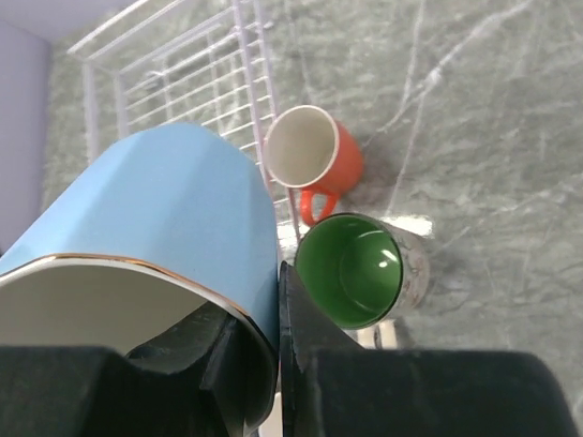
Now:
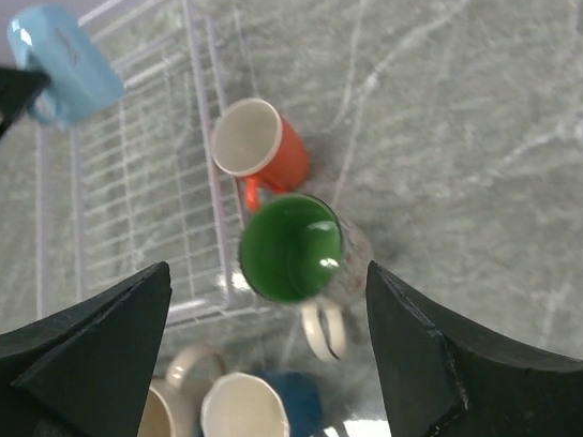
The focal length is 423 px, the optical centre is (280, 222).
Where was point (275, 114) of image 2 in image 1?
[332, 122]
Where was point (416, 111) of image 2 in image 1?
[483, 114]
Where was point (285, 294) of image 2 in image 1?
[339, 309]
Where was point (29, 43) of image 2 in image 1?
moved
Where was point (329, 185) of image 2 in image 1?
[384, 190]
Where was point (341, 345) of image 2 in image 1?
hidden
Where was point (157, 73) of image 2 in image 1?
[202, 58]
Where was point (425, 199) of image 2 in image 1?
[489, 212]
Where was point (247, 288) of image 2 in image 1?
hidden
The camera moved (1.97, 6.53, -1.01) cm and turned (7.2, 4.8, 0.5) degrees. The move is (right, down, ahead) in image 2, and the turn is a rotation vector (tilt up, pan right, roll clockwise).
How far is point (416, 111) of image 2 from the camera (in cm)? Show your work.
Same point in image 1: (483, 114)
Lens distortion: small
Without the rotation = (483, 114) rotated by (-7.2, -4.8, -0.5) degrees = (436, 170)
Disparity in y = 170 − 111 = 59 px
Pixels from centre = 170 − 222 = -52 px
Depth = (focal length × move down − pixels from centre × move ahead) / disparity = (423 × 6.53 − (-52) × (-1.01)) / 59 = (2762.19 − 52.52) / 59 = 2709.67 / 59 = 45.9 cm
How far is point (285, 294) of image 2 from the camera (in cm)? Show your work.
Same point in image 1: (339, 309)
Lens distortion: small
Without the rotation = (339, 309) rotated by (-7.2, -4.8, -0.5) degrees = (306, 365)
Disparity in y = 365 − 294 = 71 px
Pixels from centre = 365 − 222 = 143 px
Depth = (focal length × move down − pixels from centre × move ahead) / disparity = (423 × 6.53 − 143 × (-1.01)) / 71 = (2762.19 − (-144.43)) / 71 = 2906.62 / 71 = 40.9 cm
